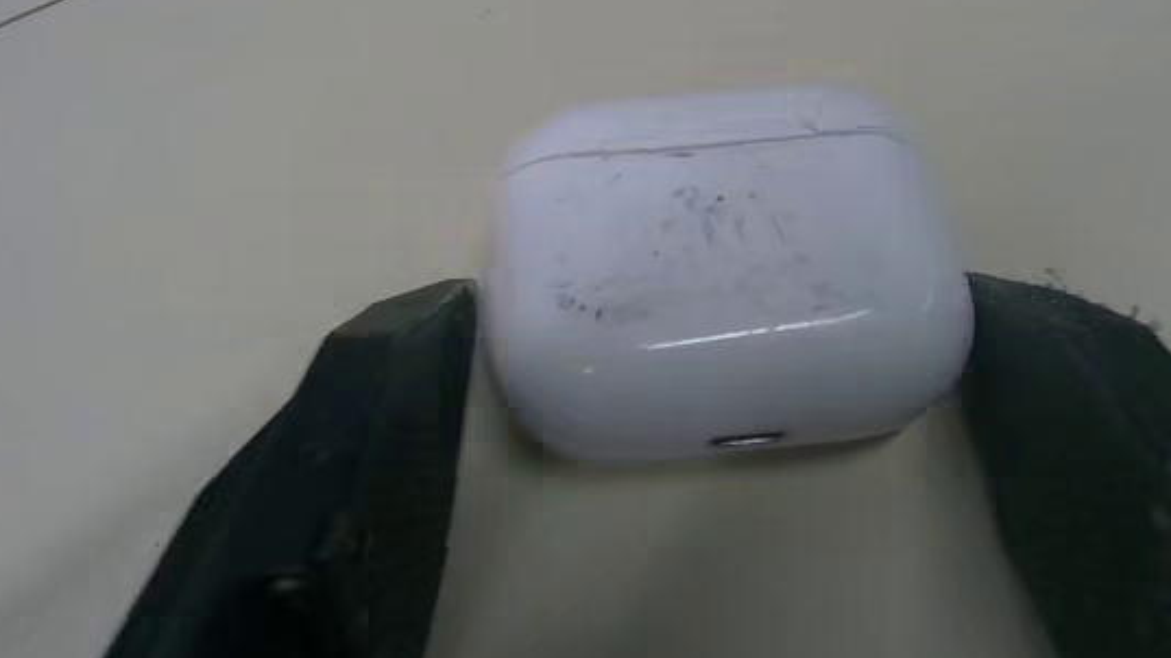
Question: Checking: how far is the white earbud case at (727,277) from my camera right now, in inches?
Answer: approx. 3.3 in

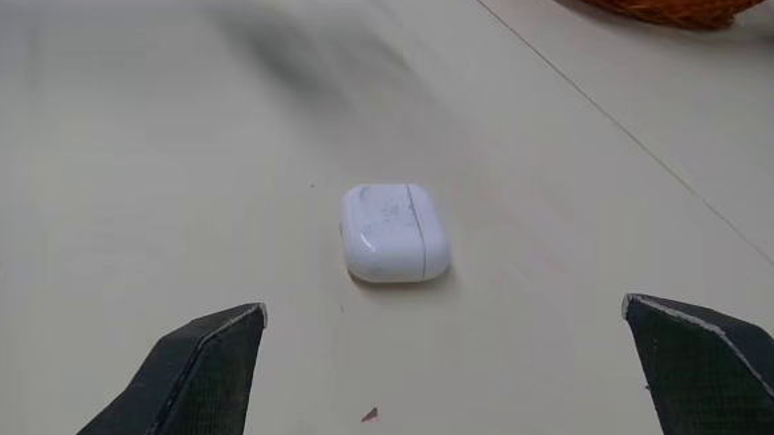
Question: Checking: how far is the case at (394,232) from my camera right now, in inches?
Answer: approx. 8.7 in

